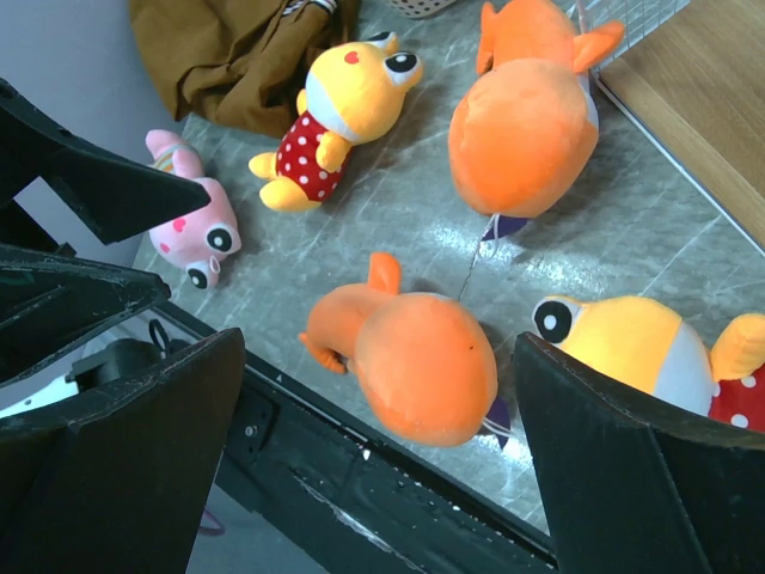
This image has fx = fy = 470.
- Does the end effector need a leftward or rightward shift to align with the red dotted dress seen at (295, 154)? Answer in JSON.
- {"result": "left"}
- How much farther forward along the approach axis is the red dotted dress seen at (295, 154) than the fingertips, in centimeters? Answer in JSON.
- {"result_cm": 31.5}
